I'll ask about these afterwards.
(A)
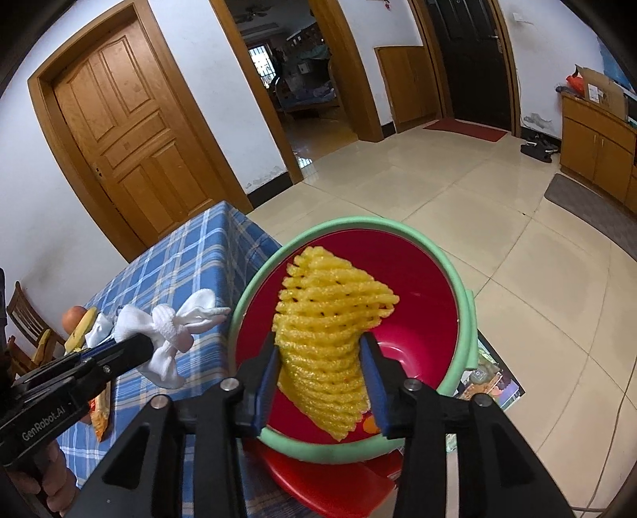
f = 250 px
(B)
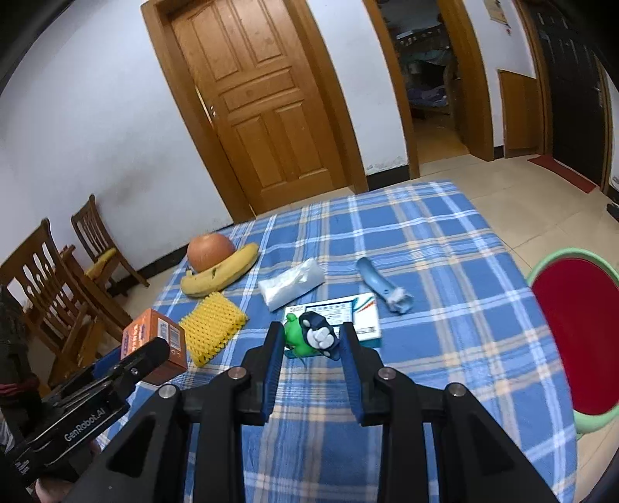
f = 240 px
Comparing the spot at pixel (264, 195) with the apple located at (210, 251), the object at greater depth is the spot at pixel (264, 195).
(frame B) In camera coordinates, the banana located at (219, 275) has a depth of 31 cm.
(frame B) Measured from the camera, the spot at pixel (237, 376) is 7 cm away.
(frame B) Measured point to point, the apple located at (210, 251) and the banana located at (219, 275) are 4 cm apart.
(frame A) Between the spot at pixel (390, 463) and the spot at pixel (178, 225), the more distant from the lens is the spot at pixel (178, 225).
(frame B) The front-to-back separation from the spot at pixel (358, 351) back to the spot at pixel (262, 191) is 165 cm.
